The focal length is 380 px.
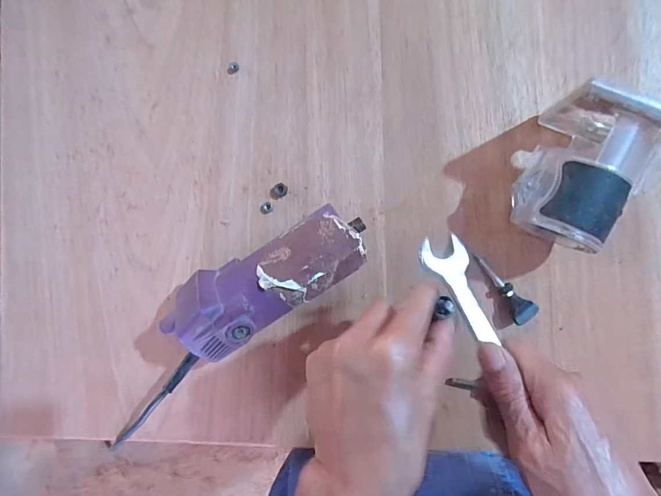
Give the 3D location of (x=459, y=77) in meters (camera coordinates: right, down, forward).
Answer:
(0.123, -0.163, 0.364)

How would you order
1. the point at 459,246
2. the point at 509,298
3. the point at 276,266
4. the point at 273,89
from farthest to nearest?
the point at 273,89 > the point at 509,298 > the point at 276,266 > the point at 459,246

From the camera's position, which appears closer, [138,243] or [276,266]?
[276,266]

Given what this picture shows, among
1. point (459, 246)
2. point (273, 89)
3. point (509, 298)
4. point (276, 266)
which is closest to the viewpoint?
point (459, 246)

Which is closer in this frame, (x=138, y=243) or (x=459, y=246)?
(x=459, y=246)

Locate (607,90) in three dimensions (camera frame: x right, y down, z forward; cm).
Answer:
(19.5, -11.1, 27.2)

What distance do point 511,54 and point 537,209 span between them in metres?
0.163

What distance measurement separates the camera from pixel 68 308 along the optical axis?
0.400m

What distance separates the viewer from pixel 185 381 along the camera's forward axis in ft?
1.266

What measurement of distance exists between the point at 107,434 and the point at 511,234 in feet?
1.501

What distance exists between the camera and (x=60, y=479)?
1314mm

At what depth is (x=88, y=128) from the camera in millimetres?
402

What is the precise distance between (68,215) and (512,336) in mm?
473

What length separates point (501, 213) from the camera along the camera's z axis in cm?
36.1

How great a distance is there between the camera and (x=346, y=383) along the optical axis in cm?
21.4

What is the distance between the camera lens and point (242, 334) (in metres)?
0.324

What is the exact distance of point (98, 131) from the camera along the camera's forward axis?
402 millimetres

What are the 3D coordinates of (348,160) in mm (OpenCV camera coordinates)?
(17, -87, 375)

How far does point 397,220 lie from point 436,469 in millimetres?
218

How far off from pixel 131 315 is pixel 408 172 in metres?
0.320

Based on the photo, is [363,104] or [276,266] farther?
[363,104]

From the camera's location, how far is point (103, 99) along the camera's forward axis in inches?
15.87

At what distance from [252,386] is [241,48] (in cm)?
34.5
